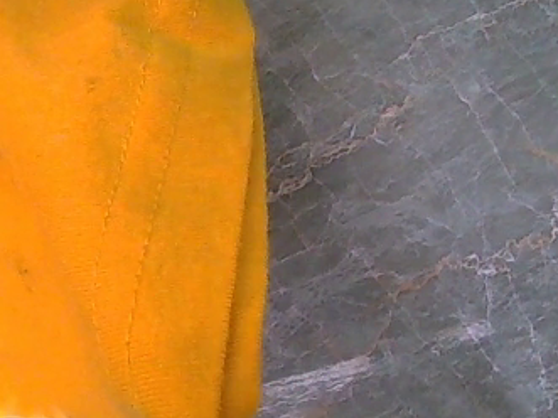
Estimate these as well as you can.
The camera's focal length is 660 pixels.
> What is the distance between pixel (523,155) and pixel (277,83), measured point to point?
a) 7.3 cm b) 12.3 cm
a) 7.3 cm
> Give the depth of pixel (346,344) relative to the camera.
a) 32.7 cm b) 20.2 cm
b) 20.2 cm
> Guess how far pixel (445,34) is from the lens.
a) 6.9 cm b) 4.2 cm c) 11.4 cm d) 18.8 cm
d) 18.8 cm
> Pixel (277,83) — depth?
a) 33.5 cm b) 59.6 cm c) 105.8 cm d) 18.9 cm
d) 18.9 cm
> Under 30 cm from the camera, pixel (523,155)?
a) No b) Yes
b) Yes
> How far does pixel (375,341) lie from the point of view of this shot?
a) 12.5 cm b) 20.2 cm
b) 20.2 cm
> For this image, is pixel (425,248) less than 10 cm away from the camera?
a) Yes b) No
b) No
